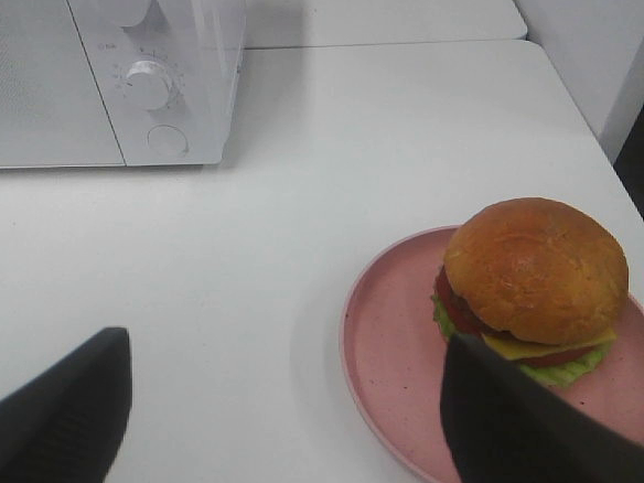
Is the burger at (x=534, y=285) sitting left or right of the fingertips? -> Right, judging by the image.
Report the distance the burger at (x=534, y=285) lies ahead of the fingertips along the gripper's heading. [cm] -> 18 centimeters along the approach axis.
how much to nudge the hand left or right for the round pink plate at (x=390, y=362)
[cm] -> 7 centimeters to the right to line up with the round pink plate at (x=390, y=362).
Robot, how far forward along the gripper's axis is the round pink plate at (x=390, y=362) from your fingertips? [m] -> 0.22 meters along the approach axis.
